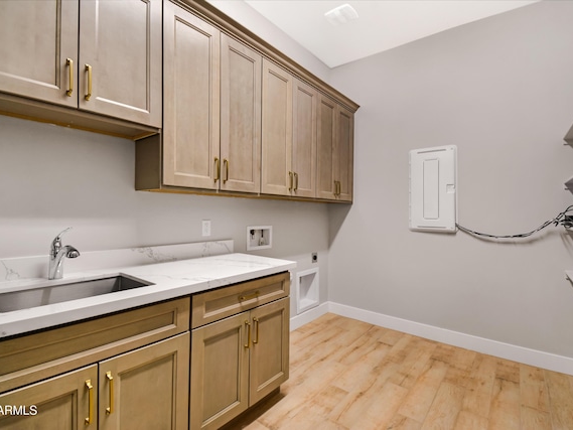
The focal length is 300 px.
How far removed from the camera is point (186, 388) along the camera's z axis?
1361 millimetres

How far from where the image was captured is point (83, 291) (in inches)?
57.7

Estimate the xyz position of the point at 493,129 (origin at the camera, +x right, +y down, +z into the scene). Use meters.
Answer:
(1.79, -0.74, 2.57)

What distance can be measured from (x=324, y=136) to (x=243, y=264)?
159cm

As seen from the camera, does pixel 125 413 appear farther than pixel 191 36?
No

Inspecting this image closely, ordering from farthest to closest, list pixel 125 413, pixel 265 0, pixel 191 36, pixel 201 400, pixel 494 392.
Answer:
pixel 265 0, pixel 494 392, pixel 191 36, pixel 201 400, pixel 125 413

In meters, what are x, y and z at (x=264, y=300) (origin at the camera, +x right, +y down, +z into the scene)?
(-0.13, 0.51, 1.79)

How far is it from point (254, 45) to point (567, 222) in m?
2.64

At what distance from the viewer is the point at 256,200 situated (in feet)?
8.58

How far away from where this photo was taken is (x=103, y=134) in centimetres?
167

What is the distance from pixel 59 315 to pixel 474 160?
3.05m

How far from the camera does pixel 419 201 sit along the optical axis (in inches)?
115

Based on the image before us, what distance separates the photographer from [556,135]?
91.8 inches

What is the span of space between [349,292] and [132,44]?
2990 mm

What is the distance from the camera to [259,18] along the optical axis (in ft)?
8.70

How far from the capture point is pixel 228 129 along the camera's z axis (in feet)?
6.25

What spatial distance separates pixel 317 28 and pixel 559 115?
7.03 ft

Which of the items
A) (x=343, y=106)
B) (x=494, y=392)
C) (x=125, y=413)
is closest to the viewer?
(x=125, y=413)

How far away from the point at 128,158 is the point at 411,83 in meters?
2.70

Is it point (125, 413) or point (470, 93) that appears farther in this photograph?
point (470, 93)

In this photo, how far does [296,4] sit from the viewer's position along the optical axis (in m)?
2.51

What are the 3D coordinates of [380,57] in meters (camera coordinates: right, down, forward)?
(1.01, -1.68, 3.20)
